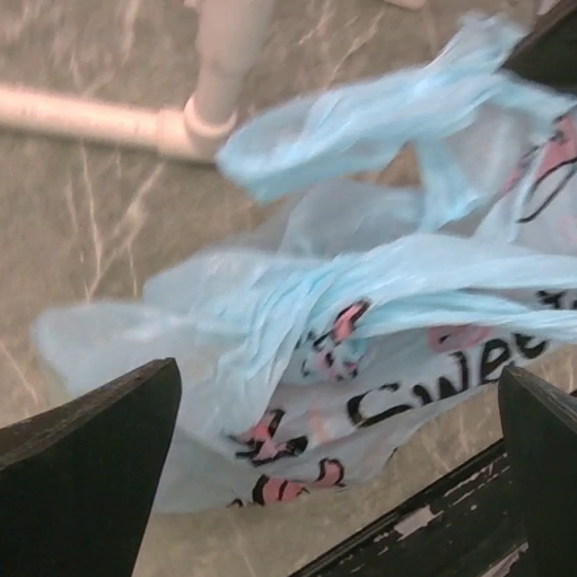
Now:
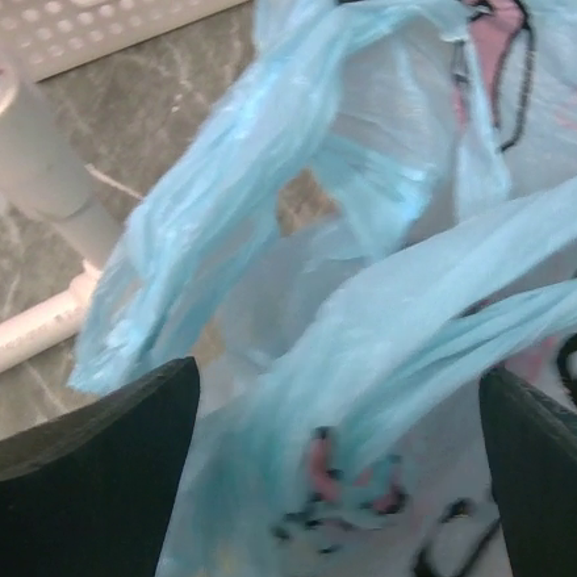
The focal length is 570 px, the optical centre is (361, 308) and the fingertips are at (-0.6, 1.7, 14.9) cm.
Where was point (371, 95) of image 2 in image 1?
[475, 133]
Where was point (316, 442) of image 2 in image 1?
[358, 307]
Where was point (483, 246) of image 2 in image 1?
[499, 261]
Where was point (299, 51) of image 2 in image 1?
[467, 79]
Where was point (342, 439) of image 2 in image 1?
[368, 313]
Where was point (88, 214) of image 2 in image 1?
[234, 79]
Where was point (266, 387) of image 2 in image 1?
[347, 262]
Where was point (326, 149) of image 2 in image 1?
[440, 143]
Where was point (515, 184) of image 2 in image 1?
[515, 242]
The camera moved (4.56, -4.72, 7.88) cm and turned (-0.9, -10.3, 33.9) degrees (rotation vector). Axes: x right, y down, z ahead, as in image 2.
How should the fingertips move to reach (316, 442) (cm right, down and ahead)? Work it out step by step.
Same point in image 1: (358, 307)
Lens distortion: small
Corrected for the turn = (358, 307) rotated by (0.9, 10.3, -33.9) degrees = (453, 271)
Parallax in y = 271 - 442 = -171 px
Pixels from centre = 271 - 308 = -37 px
Depth = (focal length * move down - pixels from centre * move ahead) / parallax = (570 * (-4.72) - (-37) * 7.88) / (-171) = (-2690.4 - (-291.56)) / (-171) = -2398.84 / (-171) = 14.0 cm
Right of the camera = (x - centre x) * depth / focal length = (316 - 361) * 14.0 / 570 = -1.1 cm
Down from the camera = (y - centre y) * depth / focal length = (442 - 308) * 14.0 / 570 = 3.3 cm
From the fingertips = (right, down, depth) - fingertips = (-1.1, 3.3, 14.0) - (-0.6, 1.7, 14.9) = (-0.5, 1.6, -0.9) cm
Between the fingers? yes
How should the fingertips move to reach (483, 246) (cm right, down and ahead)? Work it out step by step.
Same point in image 1: (499, 261)
Lens distortion: small
Corrected for the turn = (499, 261) rotated by (0.9, 10.3, -33.9) degrees = (551, 146)
Parallax in y = 146 - 246 = -100 px
Pixels from centre = 146 - 308 = -162 px
Depth = (focal length * move down - pixels from centre * move ahead) / parallax = (570 * (-4.72) - (-162) * 7.88) / (-100) = (-2690.4 - (-1276.56)) / (-100) = -1413.84 / (-100) = 14.1 cm
Right of the camera = (x - centre x) * depth / focal length = (483 - 361) * 14.1 / 570 = 3.0 cm
Down from the camera = (y - centre y) * depth / focal length = (246 - 308) * 14.1 / 570 = -1.5 cm
From the fingertips = (right, down, depth) - fingertips = (3.0, -1.5, 14.1) - (-0.6, 1.7, 14.9) = (3.6, -3.2, -0.8) cm
Between the fingers? no
